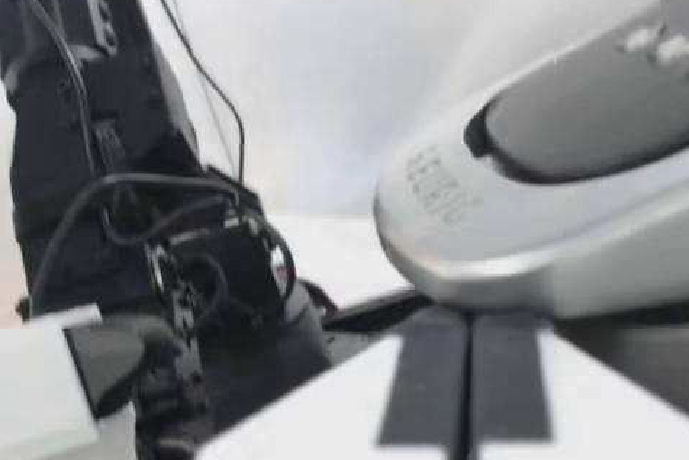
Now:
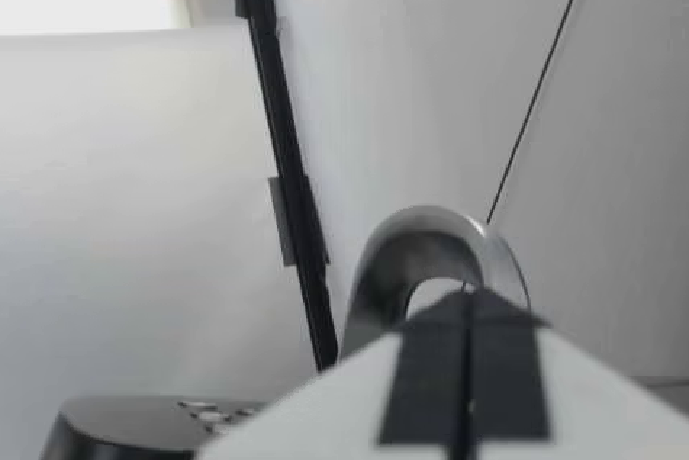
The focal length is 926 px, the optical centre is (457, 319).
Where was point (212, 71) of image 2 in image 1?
out of view
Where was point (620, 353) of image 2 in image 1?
out of view
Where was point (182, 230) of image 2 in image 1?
out of view
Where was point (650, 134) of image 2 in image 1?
out of view
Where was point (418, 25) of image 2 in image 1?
out of view
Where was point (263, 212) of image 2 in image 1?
out of view
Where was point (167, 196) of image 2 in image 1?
out of view
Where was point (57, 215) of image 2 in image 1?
out of view
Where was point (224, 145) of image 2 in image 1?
out of view
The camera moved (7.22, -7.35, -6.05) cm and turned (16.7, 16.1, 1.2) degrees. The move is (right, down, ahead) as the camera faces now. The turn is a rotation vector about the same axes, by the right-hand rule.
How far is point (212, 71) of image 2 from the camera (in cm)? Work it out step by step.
Same point in image 1: out of view, so can't triangulate
Depth ~ 80.3 cm
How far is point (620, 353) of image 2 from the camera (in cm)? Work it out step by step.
Same point in image 1: out of view, so can't triangulate
Depth ~ 49.3 cm
